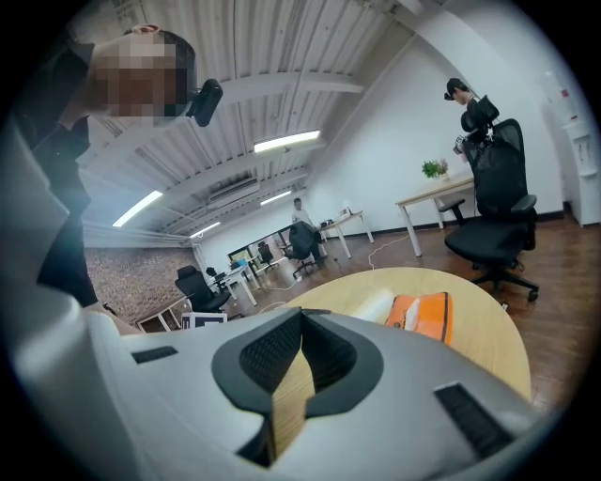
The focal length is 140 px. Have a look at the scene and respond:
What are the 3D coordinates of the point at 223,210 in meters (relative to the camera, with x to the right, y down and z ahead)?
(-2.781, -0.886, 4.628)

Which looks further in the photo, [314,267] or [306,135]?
[314,267]

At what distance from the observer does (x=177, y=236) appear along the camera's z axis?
3868 millimetres

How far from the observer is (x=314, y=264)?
3370mm

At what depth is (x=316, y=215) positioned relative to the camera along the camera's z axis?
222.74 inches

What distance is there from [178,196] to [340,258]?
374.1 cm

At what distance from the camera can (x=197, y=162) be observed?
2.20 m

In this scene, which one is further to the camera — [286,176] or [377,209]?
[286,176]

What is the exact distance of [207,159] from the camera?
2.26 m

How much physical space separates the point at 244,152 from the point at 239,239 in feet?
10.24

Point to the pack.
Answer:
(424, 314)

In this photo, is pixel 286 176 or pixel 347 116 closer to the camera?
pixel 347 116

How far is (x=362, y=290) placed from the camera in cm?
40.1

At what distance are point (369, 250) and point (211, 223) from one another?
5.08 m

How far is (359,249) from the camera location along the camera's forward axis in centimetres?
298.1

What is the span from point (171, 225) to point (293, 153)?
434.4 cm

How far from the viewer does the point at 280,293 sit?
257.7cm

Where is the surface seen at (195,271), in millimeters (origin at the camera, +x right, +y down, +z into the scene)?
(-1807, 605, 2064)
